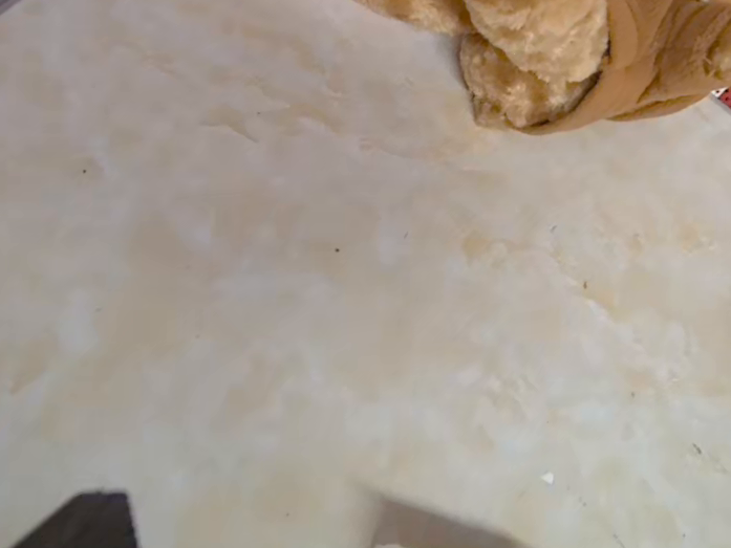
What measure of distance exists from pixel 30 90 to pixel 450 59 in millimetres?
229

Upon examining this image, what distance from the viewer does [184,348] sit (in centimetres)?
31.3

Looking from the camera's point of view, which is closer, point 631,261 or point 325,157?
point 325,157

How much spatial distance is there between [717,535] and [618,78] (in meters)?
0.227

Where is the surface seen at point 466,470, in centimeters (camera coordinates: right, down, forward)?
(4.8, 8.0, 33.9)

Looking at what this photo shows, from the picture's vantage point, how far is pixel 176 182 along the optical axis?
13.18 inches

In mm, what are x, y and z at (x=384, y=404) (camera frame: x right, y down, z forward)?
(11, 52, 336)

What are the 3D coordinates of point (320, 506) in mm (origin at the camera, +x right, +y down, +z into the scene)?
(-15, 84, 312)

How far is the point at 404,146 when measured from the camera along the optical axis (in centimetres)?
38.8

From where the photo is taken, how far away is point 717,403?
0.406 m

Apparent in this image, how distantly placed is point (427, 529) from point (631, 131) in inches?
11.22

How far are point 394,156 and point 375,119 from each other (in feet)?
0.075

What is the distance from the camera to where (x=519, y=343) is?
37.2 centimetres

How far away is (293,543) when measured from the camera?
304mm

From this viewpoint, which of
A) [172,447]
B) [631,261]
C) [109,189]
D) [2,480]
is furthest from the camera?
[631,261]

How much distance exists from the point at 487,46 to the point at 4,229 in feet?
0.787

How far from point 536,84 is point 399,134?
0.081 meters

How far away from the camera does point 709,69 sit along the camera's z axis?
33.4cm

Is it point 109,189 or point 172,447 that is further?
point 109,189

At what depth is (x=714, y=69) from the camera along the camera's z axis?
1.091ft

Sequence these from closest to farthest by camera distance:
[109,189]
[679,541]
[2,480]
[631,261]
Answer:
[2,480] → [109,189] → [679,541] → [631,261]

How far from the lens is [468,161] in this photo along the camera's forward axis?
0.401 m
